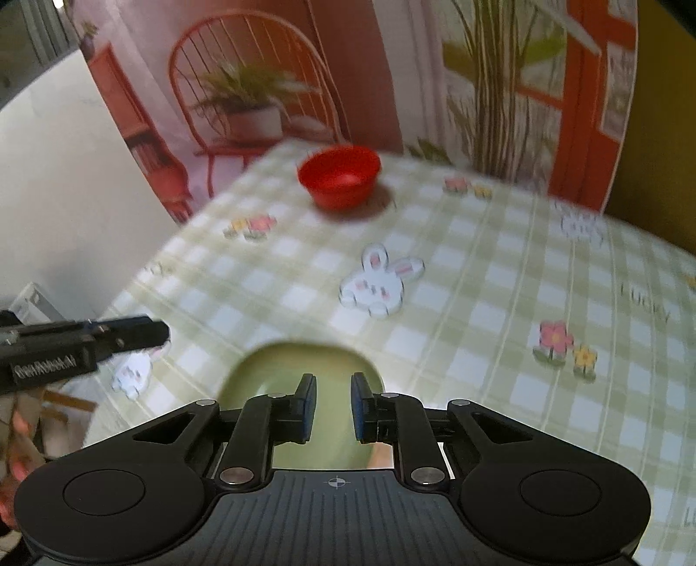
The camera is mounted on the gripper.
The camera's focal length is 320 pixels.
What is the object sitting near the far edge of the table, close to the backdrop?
A red bowl
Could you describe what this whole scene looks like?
A black two-fingered gripper reaches over a table with a checked, bunny-patterned covering, where a red bowl and an olive-green plate are set out. Behind the table is a backdrop picturing a red chair, plants and a red-framed door or window. Part of another black device pokes in from the left.
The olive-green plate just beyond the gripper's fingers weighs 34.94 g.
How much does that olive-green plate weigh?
34.94 g
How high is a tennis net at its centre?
A tennis net is 0.914 metres (3 feet) high at its centre.
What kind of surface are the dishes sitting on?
They are on a table covered with a pale green and white checked cloth printed with bunnies and flowers.
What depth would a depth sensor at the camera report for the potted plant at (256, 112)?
Around 0.634 meters
